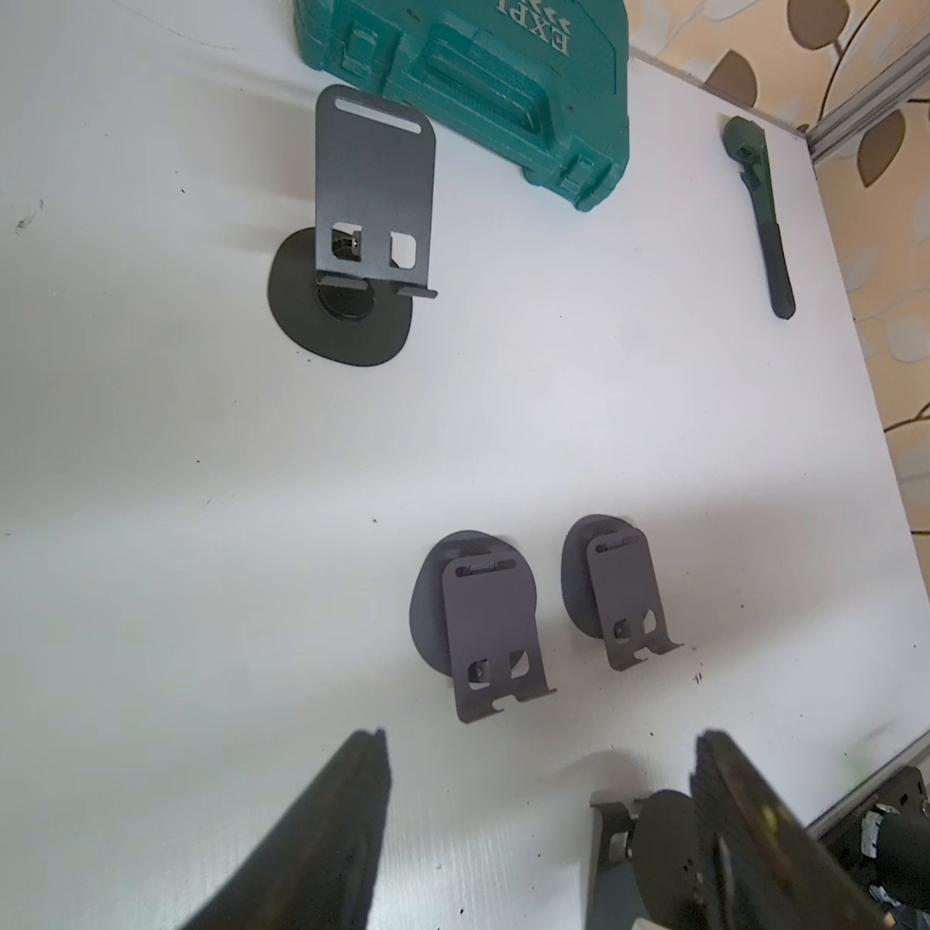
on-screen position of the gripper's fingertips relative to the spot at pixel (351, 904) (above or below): above
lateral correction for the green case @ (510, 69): left
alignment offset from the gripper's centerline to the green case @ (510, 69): 0.023 m left, 0.156 m up
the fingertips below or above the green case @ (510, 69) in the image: below
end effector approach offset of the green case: 0.390 m
